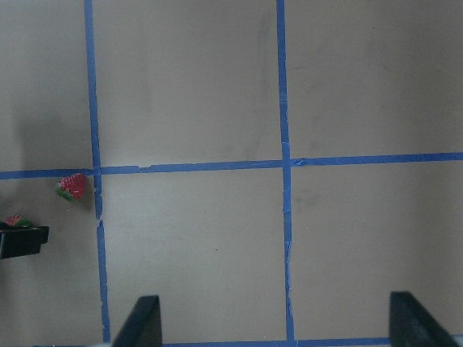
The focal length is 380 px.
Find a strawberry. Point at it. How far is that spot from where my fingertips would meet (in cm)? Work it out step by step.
Where the fingertips would meet: pixel (272, 302), depth ≈ 16.0 cm
Strawberry: pixel (70, 186), depth ≈ 45.8 cm
Ahead = object depth − fingertip depth = 45.8 − 16.0 = 29.8 cm
Right of the fingertips ≈ -22.3 cm
Down from the fingertips ≈ -3.4 cm
Straight-line distance = √(ahead² + right² + down²) = √(29.8² + (-22.3)² + (-3.4)²) = 37.4 cm
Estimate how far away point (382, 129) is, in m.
0.476
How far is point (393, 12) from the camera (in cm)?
46.6
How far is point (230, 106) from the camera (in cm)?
47.7
